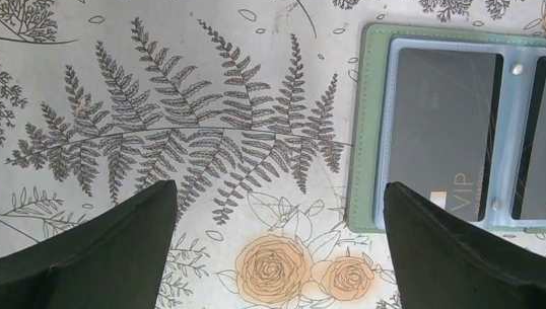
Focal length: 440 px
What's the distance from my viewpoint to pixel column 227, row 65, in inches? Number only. 8.0
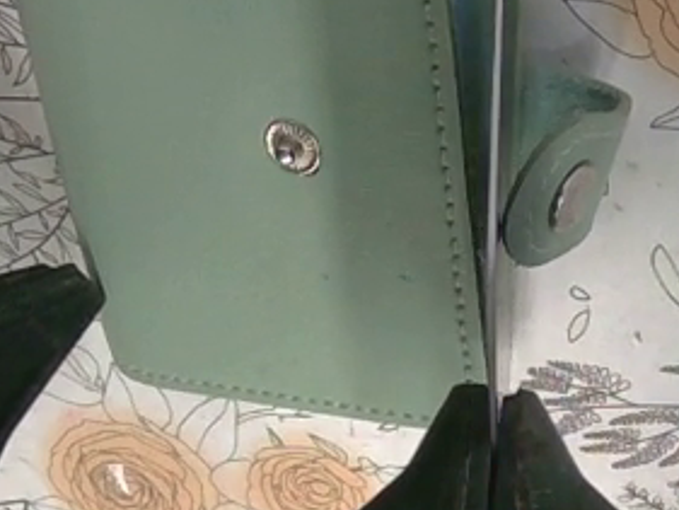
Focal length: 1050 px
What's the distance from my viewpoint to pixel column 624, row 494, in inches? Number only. 8.1
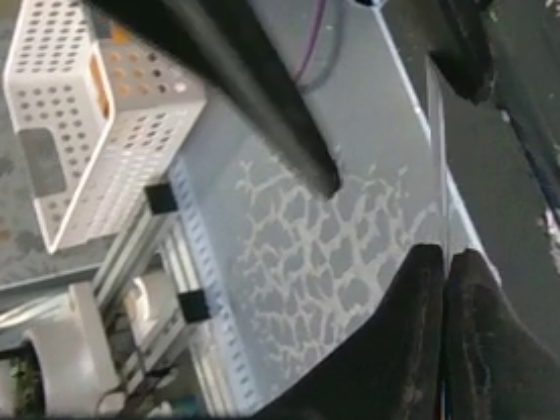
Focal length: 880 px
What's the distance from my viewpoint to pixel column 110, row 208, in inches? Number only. 35.0
